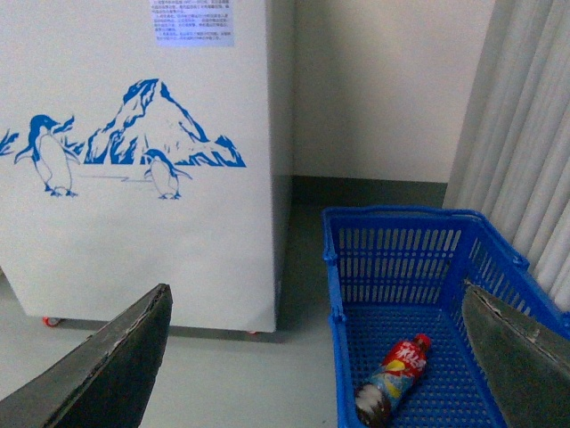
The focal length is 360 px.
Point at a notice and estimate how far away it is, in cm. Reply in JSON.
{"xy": [184, 22], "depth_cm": 42.6}
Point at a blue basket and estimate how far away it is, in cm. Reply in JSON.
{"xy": [403, 263], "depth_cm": 75.9}
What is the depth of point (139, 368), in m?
0.081
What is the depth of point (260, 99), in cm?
47.2
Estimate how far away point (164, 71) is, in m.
0.454
